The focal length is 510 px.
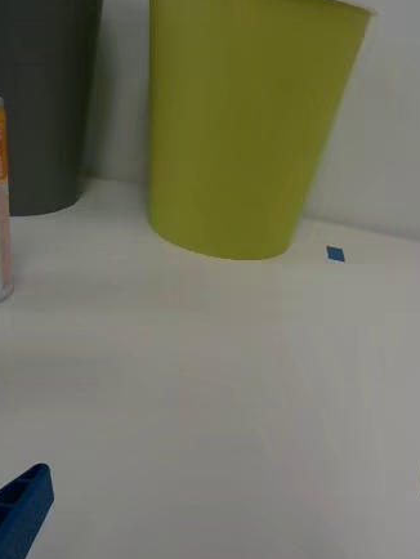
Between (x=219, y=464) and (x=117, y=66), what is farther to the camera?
(x=117, y=66)

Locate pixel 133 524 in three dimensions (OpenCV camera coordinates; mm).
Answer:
(-35, 113, 224)

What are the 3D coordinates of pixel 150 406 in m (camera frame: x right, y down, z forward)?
(-0.036, 0.076, 0.297)

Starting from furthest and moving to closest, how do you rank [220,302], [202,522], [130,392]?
[220,302], [130,392], [202,522]

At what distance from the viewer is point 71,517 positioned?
223mm

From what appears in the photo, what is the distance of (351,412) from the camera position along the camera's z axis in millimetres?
321

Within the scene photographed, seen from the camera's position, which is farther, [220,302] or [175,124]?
[175,124]

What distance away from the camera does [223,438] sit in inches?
11.14

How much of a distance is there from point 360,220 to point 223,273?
269 millimetres

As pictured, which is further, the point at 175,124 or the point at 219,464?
the point at 175,124

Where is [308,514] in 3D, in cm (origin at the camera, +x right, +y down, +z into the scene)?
(5.0, 11.9, 24.3)

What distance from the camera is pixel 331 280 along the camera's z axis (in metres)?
0.501

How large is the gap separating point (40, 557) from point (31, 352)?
5.72 inches

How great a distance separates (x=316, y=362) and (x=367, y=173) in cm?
34.4

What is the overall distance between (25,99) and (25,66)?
0.027m

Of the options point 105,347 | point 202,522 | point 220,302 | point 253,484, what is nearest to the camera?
point 202,522

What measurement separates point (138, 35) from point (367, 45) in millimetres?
250

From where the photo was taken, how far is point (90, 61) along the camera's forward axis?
1.664ft

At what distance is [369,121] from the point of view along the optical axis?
0.599 metres

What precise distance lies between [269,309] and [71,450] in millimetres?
217

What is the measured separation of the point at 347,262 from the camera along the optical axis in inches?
21.65

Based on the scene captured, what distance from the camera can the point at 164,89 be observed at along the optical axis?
0.457m

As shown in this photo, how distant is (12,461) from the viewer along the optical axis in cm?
24.6
